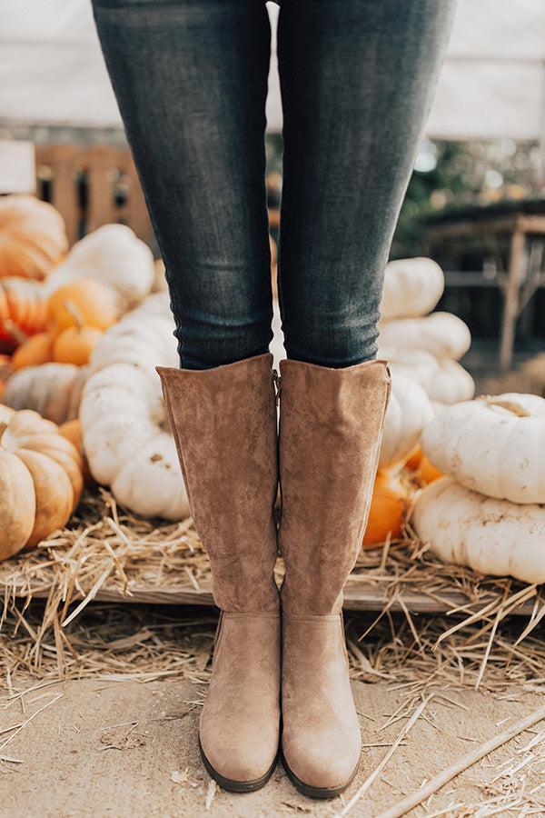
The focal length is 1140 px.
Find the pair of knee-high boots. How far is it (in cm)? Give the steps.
Location: (246, 543)
Opposite edges: (268, 354), (308, 794)
Size in pixels = sqrt((308 - 268)^2 + (794 - 354)^2) = 442 px
True size: about 45.7 cm
Depth = focal length * true size / size in pixels = 1140 * 45.7 / 442 = 117.9 cm
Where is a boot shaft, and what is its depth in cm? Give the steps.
Location: (230, 473)
Opposite edges: (217, 367), (248, 611)
Size in pixels = sqrt((248 - 217)^2 + (611 - 367)^2) = 246 px
True size: about 25.4 cm
Depth = focal length * true size / size in pixels = 1140 * 25.4 / 246 = 117.7 cm
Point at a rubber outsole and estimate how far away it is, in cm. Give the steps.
Location: (237, 783)
Opposite edges: (206, 771), (266, 783)
Size in pixels = sqrt((266 - 206)^2 + (783 - 771)^2) = 61 px
True size: about 6.1 cm
Depth = focal length * true size / size in pixels = 1140 * 6.1 / 61 = 114.0 cm
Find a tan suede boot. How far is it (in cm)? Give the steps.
Location: (323, 557)
Opposite edges: (312, 793), (331, 372)
Size in pixels = sqrt((331 - 312)^2 + (793 - 372)^2) = 421 px
True size: about 43.5 cm
Depth = focal length * true size / size in pixels = 1140 * 43.5 / 421 = 117.8 cm
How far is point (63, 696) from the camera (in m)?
1.288
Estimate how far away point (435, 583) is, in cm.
142.4
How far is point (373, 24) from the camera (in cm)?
100.4
